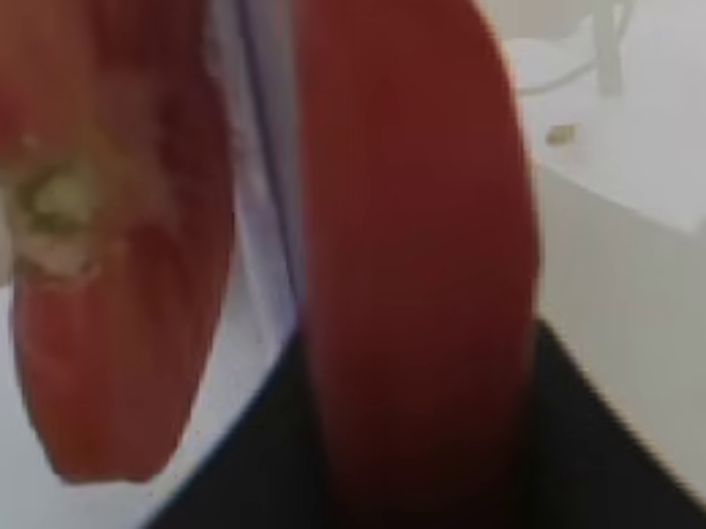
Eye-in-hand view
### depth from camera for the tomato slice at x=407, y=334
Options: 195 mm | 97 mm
97 mm

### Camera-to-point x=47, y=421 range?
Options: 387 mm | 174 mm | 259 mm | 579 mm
174 mm

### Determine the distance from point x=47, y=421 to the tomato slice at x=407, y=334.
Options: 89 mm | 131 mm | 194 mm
89 mm

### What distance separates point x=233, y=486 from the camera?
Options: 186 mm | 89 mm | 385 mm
89 mm

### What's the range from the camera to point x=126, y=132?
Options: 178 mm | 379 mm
178 mm

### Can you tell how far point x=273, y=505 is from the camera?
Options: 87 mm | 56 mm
87 mm

